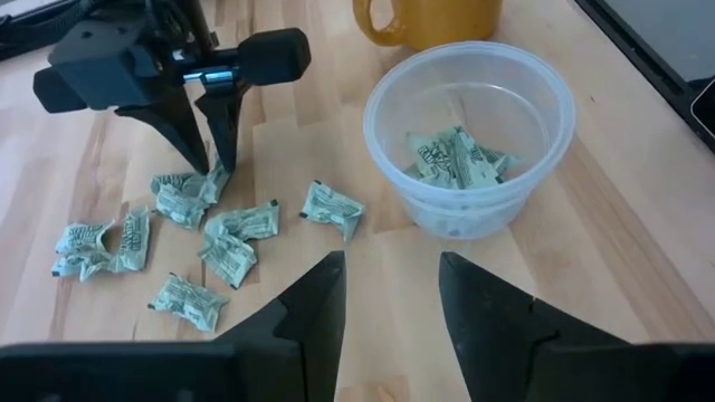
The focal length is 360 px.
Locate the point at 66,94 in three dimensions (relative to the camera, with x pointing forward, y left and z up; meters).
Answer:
(0.245, 0.201, 0.075)

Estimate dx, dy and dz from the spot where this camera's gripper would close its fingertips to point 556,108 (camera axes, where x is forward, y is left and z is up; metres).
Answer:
(0.071, -0.088, 0.067)

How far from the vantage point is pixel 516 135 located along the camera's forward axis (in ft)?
0.76

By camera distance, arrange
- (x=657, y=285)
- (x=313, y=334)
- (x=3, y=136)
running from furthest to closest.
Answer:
(x=3, y=136), (x=657, y=285), (x=313, y=334)

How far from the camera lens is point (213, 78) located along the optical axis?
251 millimetres

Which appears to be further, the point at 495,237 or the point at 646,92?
the point at 646,92

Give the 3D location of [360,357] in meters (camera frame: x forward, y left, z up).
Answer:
(0.220, 0.000, -0.094)

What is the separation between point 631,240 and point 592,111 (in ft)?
0.34

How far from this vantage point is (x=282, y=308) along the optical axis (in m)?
0.07

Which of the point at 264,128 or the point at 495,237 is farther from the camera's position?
the point at 264,128

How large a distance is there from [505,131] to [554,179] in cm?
5.0

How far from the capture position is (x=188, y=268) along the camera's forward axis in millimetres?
278

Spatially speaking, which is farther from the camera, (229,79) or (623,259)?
(229,79)

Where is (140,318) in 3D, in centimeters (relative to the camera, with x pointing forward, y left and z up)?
(26.6, 16.3, -8.5)

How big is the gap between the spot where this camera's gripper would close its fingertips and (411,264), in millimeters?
136

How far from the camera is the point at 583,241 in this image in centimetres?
22.5

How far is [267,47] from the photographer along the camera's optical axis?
23.0 centimetres

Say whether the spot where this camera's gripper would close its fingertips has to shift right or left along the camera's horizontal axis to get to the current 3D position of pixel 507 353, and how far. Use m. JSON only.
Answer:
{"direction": "right", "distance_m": 0.017}

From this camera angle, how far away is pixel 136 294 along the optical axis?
277 millimetres

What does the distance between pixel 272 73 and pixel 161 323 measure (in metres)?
0.19

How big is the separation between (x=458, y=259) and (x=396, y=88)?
0.461ft

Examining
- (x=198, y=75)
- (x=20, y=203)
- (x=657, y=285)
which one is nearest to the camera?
(x=657, y=285)

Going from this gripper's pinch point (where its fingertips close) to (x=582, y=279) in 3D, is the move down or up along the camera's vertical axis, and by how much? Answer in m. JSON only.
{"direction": "down", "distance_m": 0.026}

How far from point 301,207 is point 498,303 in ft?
0.73

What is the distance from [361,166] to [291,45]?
10.3 cm

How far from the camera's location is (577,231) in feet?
0.75

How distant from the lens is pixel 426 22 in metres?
0.31
